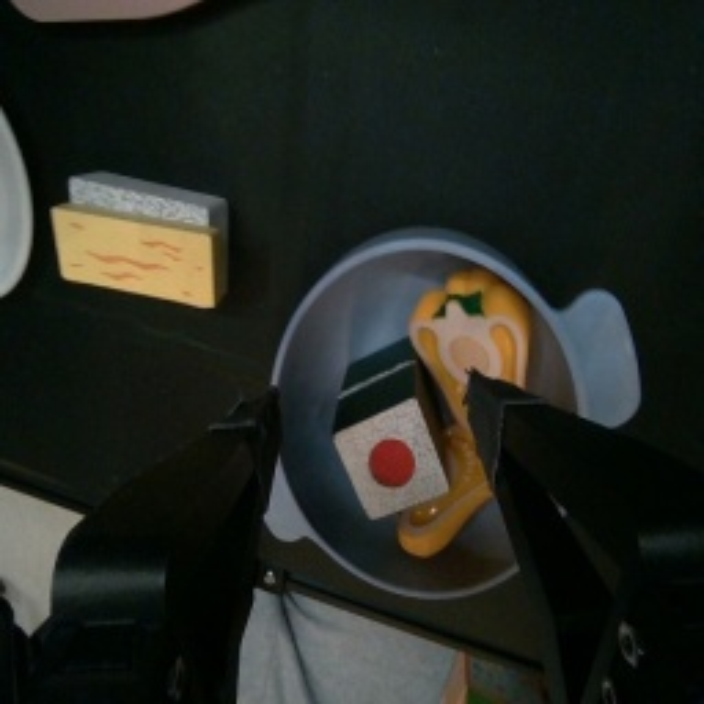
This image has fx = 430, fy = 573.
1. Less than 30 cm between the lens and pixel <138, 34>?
Yes
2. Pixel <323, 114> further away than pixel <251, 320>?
No
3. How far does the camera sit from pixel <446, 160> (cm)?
17.9
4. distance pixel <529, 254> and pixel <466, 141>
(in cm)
4.4
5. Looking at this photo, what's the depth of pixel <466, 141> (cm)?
17.5
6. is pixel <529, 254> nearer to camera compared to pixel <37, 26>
Yes
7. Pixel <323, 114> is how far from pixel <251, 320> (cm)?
8.4
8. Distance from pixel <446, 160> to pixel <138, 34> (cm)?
14.8
